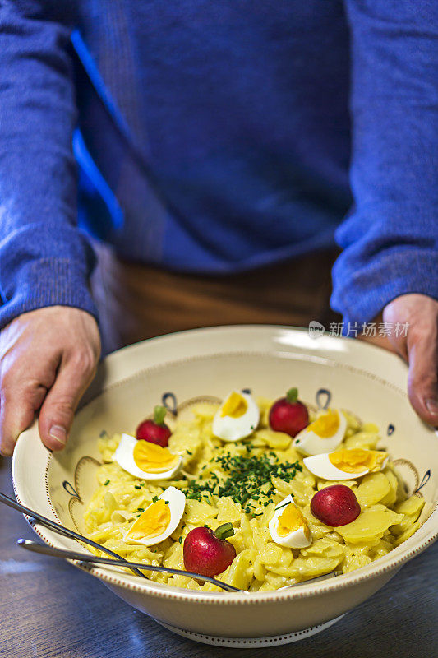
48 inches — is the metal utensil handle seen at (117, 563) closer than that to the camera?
Yes

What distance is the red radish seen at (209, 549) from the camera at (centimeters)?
Approx. 54.8 centimeters

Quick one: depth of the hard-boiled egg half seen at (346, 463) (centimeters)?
Approx. 62.9 centimeters

